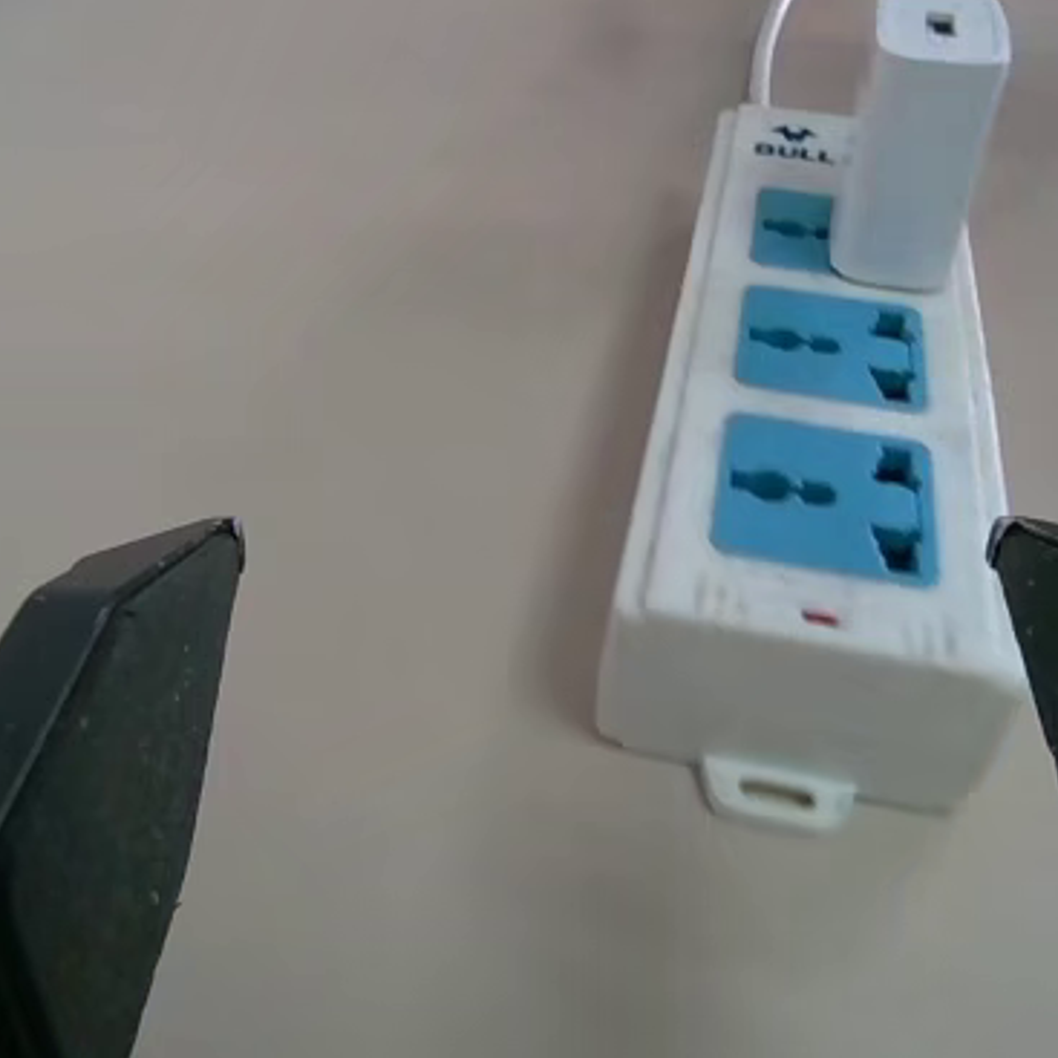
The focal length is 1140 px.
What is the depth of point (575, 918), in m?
0.153
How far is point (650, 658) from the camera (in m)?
0.170
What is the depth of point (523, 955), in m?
0.149
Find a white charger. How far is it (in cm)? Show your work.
Pixel: (926, 139)
Edges: (857, 124), (984, 150)
Size in pixels = sqrt((984 - 857)**2 + (150 - 124)**2) = 130 px
Real size ~ 2.2 cm
Distance from the camera = focal length * real size / size in pixels = 1140 * 2.2 / 130 = 19.3 cm
